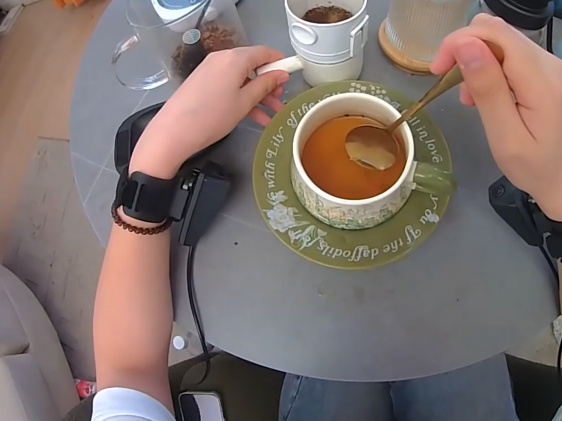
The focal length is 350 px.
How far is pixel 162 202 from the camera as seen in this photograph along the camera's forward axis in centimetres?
25.1

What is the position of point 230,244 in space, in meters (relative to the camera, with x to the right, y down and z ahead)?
(-0.045, 0.031, 0.308)

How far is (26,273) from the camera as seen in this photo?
100.6 cm

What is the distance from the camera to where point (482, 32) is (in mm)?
123

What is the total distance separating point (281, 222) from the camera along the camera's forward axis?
0.28 meters

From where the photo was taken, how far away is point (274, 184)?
0.941 ft

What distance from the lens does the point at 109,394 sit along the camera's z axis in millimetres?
234

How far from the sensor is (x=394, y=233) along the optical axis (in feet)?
0.85

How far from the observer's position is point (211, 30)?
35.6 cm

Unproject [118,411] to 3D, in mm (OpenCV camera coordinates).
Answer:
(-134, 161, 225)

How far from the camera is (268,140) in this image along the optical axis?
295 millimetres
